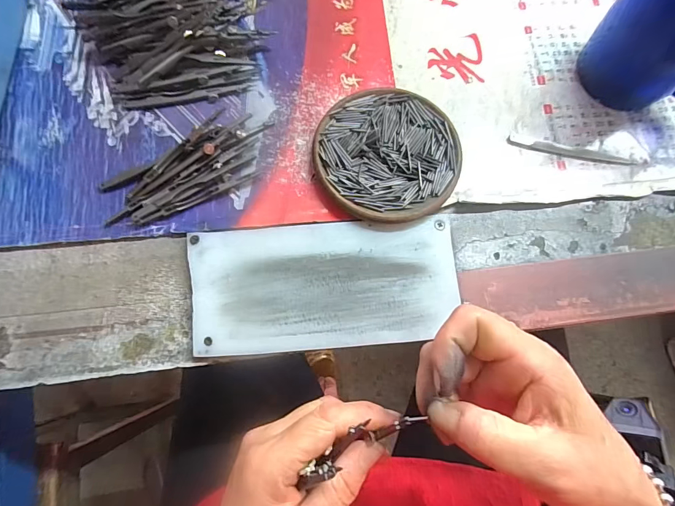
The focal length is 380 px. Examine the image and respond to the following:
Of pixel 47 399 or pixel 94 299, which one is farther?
pixel 47 399

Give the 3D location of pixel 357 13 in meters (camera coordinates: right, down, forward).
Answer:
(0.018, -0.220, 0.350)

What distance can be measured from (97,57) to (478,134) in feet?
1.104

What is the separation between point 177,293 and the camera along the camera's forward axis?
28.8 centimetres

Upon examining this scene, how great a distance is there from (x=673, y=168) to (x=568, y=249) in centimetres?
11.9

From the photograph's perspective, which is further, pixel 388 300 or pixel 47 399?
pixel 47 399

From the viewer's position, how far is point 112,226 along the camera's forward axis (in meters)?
0.296

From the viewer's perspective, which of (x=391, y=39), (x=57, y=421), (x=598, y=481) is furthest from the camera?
(x=57, y=421)

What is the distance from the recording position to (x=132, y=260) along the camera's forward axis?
29.3 centimetres

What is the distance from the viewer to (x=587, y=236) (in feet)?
1.009

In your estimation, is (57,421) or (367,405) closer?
(367,405)

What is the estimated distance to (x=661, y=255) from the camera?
30.3 centimetres

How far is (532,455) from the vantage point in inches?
6.44

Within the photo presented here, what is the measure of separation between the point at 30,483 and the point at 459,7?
0.637m

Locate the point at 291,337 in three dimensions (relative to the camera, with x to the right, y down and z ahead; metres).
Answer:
(-0.034, 0.061, 0.277)

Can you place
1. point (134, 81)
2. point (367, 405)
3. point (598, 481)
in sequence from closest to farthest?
point (598, 481) → point (367, 405) → point (134, 81)

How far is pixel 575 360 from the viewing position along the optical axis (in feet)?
3.063

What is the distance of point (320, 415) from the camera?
20.3 cm

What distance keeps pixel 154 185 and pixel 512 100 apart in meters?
0.308

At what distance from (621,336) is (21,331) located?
1159 millimetres

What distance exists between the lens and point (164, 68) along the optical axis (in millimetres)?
313

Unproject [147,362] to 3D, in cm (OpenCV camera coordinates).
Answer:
(-13.7, 7.9, 27.6)

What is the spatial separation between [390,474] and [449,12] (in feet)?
1.480
